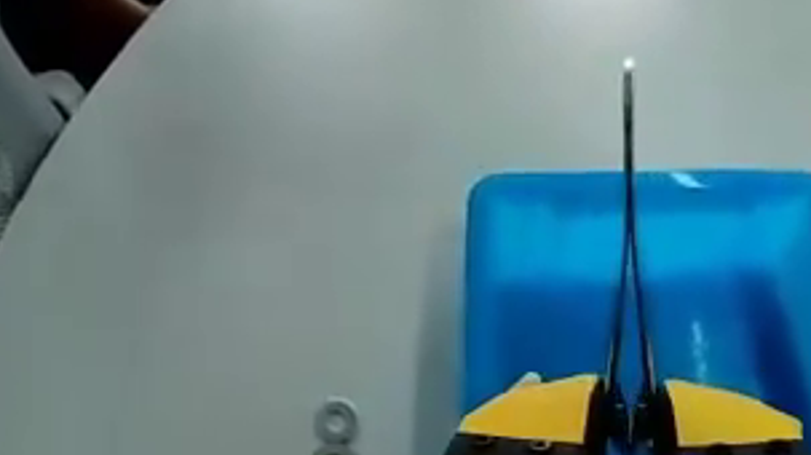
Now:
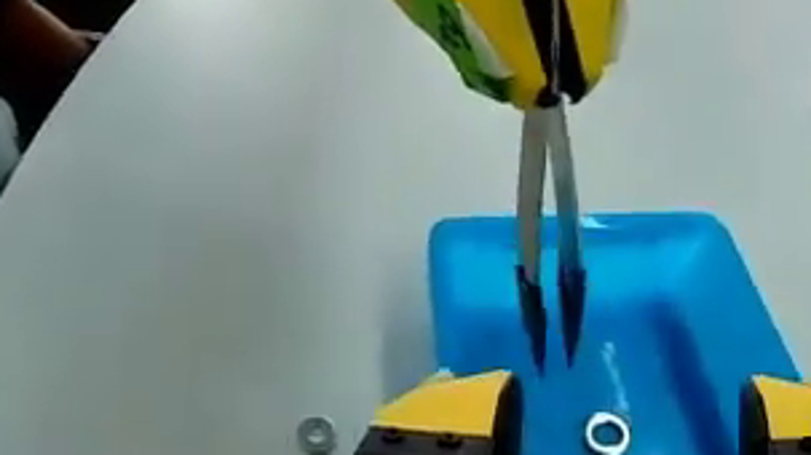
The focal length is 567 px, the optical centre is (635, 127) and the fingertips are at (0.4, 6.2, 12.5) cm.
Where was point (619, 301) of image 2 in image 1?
[709, 275]
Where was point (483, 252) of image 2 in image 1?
[531, 214]
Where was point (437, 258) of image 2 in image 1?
[478, 219]
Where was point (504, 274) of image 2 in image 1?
[555, 241]
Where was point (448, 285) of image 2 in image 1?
[489, 250]
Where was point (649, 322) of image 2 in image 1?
[743, 301]
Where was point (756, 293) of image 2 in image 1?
out of view
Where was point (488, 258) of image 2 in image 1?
[537, 221]
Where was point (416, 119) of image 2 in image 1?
[500, 73]
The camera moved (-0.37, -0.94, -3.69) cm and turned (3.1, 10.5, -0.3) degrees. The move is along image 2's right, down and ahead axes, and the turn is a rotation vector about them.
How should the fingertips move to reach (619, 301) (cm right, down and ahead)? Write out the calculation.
Same point in image 1: (709, 275)
Lens distortion: too large to triangulate
Depth ≈ 24.7 cm
Right of the camera ≈ -0.7 cm
Down from the camera ≈ 7.8 cm
Offset = (right, down, depth) - fingertips = (-0.7, 7.8, 24.7) - (0.4, 6.2, 12.5) = (-1.1, 1.6, 12.2) cm
Would the fingertips close on that exact spot? no
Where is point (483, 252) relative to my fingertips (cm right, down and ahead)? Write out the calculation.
Same point in image 1: (531, 214)
Lens distortion: too large to triangulate
Depth ≈ 20.6 cm
Right of the camera ≈ -5.8 cm
Down from the camera ≈ 4.8 cm
Offset = (right, down, depth) - fingertips = (-5.8, 4.8, 20.6) - (0.4, 6.2, 12.5) = (-6.2, -1.4, 8.1) cm
Would the fingertips close on that exact spot? no
